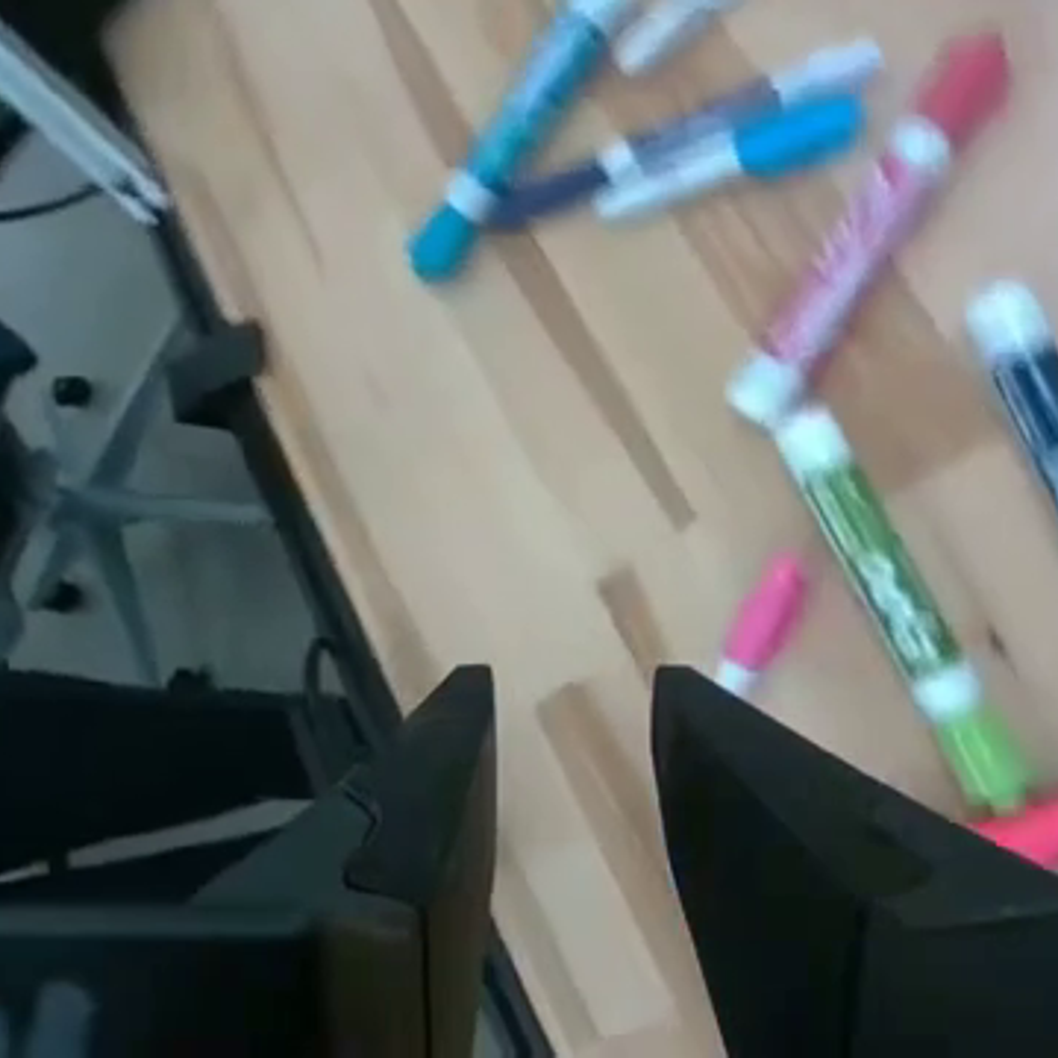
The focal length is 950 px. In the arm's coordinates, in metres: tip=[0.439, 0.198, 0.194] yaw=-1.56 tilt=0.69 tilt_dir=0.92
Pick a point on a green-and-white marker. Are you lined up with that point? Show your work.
Green-and-white marker: pixel (891, 606)
Where the gripper would land if it went straight down: (885, 628)
Offset right in the picture ~ 0.002 m
Offset up in the picture ~ 0.006 m
Picture right, in the arm's axes = (cos(yaw), sin(yaw)) = (cos(-1.56), sin(-1.56)) = (0.011, -1.000)
Picture up, in the arm's axes = (-sin(yaw), cos(yaw)) = (1.000, 0.011)
Move = offset right * picture right + offset up * picture up = 0.002 * (0.011, -1.000) + 0.006 * (1.000, 0.011) = (0.006, -0.002) m
New position = tip + move = (0.439, 0.198) + (0.006, -0.002) = (0.445, 0.196) m
Length of the move = sqrt(0.006**2 + (-0.002)**2) = 0.006 m
Lined up (within 0.02 m)? 0.006 < 0.02, so yes
